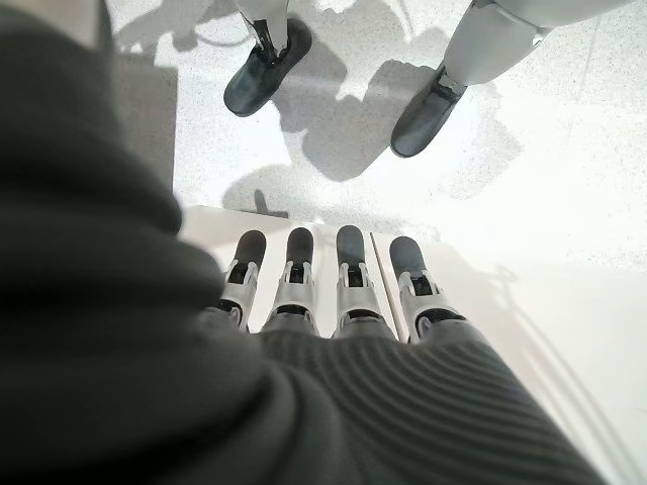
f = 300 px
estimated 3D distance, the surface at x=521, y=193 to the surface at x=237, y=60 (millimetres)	501
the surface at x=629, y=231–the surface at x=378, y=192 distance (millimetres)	391
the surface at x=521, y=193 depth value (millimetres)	475
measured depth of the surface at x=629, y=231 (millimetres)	458
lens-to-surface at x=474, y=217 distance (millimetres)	492
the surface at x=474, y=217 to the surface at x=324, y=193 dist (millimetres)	249
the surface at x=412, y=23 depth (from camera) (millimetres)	443
